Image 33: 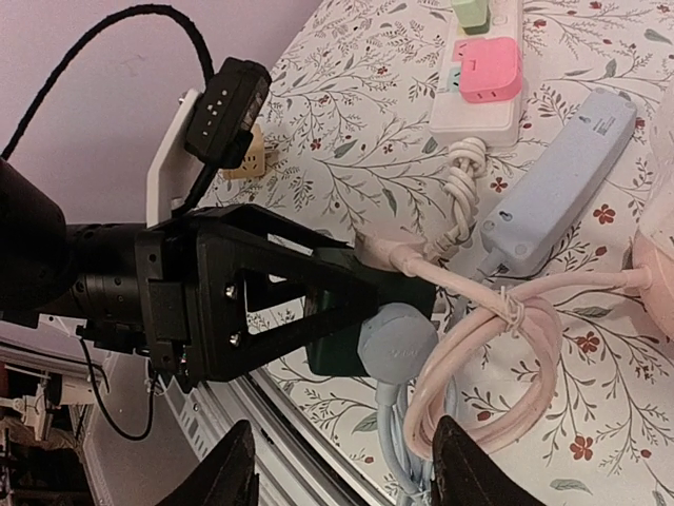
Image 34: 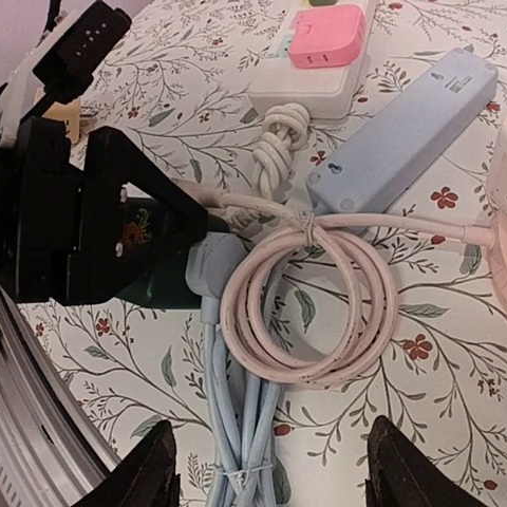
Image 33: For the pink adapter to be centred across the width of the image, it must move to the left.
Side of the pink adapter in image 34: right.
